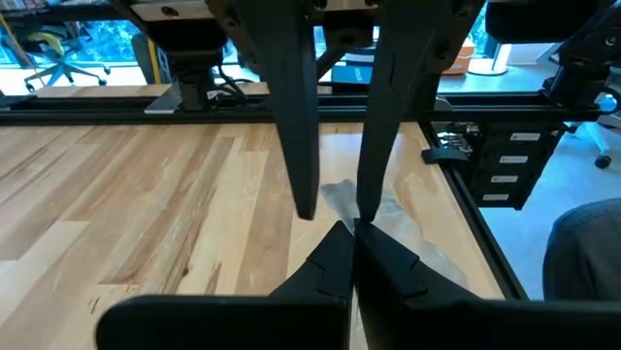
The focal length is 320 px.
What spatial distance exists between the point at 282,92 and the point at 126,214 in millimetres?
331

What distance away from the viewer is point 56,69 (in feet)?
9.371

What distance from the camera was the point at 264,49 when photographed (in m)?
0.101

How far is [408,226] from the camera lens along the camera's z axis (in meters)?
0.322

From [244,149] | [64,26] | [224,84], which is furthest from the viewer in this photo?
[64,26]

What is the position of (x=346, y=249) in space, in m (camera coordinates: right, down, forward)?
(0.008, 0.018, 0.078)

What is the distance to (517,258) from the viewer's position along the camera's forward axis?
113.6cm

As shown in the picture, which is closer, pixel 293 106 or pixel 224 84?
pixel 293 106

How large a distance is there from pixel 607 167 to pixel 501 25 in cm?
199.7

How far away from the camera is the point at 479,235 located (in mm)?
312

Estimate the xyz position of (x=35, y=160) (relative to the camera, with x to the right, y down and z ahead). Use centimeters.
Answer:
(-40.0, -2.5, 44.7)

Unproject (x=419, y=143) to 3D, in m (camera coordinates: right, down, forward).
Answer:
(0.155, -0.050, 0.454)

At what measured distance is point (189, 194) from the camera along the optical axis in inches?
14.93

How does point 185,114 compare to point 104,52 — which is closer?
point 185,114

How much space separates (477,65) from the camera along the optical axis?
9.133 ft

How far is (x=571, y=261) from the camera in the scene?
1.524 ft

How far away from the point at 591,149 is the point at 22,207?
2.296 meters

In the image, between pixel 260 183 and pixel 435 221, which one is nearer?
pixel 435 221

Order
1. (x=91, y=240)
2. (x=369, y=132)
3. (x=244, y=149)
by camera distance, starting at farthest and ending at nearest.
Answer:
(x=244, y=149) > (x=91, y=240) > (x=369, y=132)

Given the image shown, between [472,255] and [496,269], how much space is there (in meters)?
0.023

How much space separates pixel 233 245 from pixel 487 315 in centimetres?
30.3

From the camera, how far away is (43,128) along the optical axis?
1.726ft

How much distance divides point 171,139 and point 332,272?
1.578 feet
